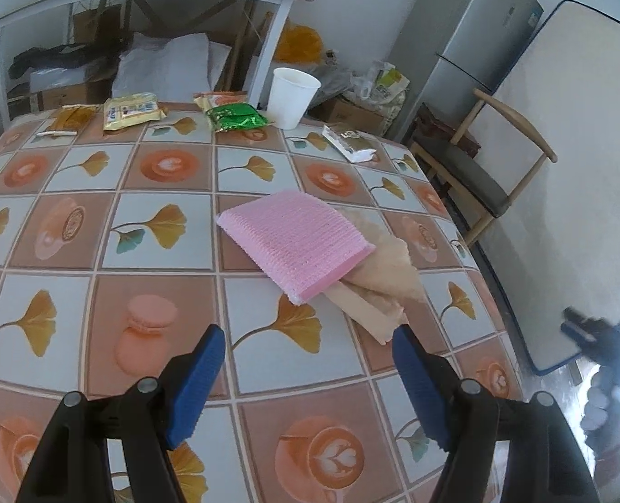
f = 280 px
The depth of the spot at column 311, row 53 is 134.4 cm.
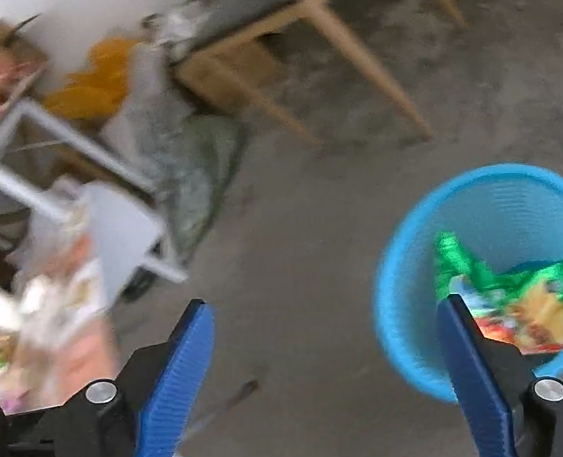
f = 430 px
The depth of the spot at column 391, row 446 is 62.6 cm.
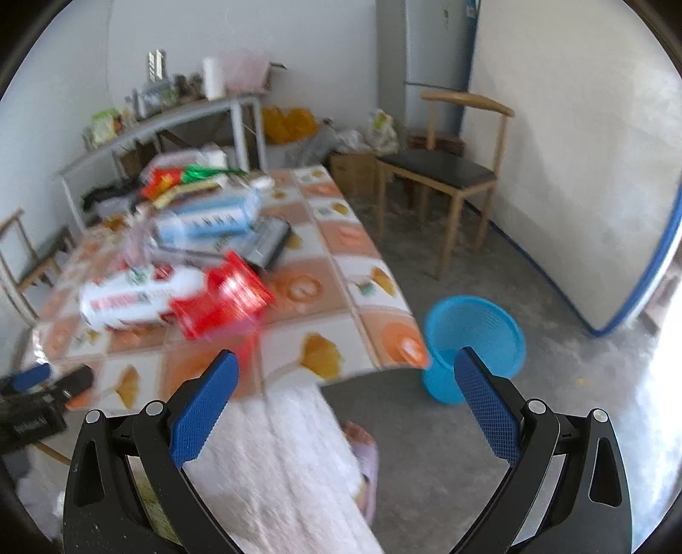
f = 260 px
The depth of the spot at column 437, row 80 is 134.6 cm.
